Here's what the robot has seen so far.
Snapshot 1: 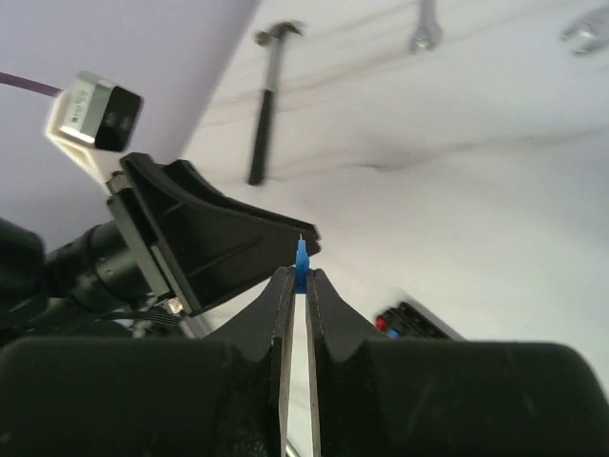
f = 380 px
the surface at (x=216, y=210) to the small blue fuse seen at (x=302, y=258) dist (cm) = 9.2
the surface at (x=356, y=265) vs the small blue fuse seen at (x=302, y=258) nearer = small blue fuse seen at (x=302, y=258)
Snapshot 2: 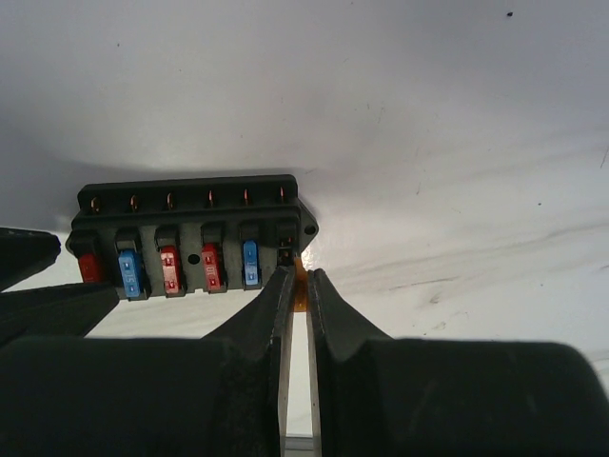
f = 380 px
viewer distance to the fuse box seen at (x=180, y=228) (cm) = 14.9
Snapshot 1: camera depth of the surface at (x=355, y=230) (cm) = 37.5
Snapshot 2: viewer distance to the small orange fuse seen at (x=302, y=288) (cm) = 11.5
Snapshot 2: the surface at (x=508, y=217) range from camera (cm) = 21.0
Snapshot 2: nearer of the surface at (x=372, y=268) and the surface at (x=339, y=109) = surface at (x=339, y=109)
